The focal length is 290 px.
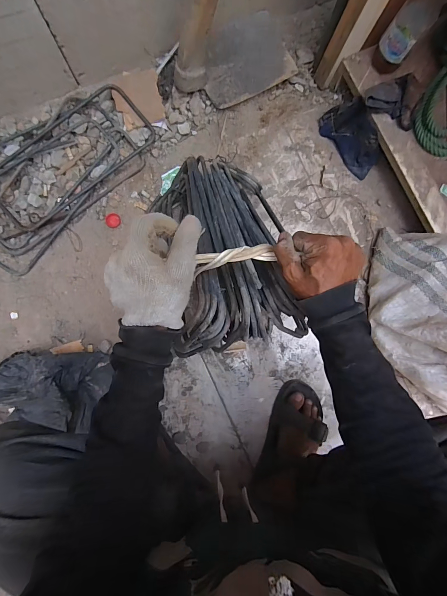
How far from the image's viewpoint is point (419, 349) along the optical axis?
60.5 cm

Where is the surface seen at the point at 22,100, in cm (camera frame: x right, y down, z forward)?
(-42.8, -42.0, 62.3)

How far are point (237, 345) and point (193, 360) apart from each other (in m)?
0.10

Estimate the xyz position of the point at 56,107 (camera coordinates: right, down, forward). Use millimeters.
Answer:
(-363, -414, 638)

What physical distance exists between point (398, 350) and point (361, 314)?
379mm

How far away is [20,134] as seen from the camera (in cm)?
63.7

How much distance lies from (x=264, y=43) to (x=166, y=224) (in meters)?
0.62

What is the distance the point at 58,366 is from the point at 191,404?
0.905ft

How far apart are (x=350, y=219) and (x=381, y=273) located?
0.15 meters

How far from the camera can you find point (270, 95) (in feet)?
2.26

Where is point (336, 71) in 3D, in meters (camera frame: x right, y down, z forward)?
(0.252, -0.505, 0.652)

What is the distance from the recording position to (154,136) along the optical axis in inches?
25.44

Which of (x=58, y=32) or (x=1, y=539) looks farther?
(x=58, y=32)

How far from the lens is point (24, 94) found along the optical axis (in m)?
0.61

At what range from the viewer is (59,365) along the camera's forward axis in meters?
0.56

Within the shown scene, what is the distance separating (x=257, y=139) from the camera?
0.68 meters

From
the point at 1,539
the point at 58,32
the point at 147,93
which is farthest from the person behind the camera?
the point at 147,93

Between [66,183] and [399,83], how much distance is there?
73.0 centimetres

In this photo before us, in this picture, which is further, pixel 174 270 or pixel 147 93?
pixel 147 93

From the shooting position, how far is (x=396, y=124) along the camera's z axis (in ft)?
2.04

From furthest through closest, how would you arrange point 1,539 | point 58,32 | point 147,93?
point 147,93, point 58,32, point 1,539

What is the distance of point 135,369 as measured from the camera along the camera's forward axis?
0.958ft

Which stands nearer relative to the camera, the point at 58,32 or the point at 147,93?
the point at 58,32
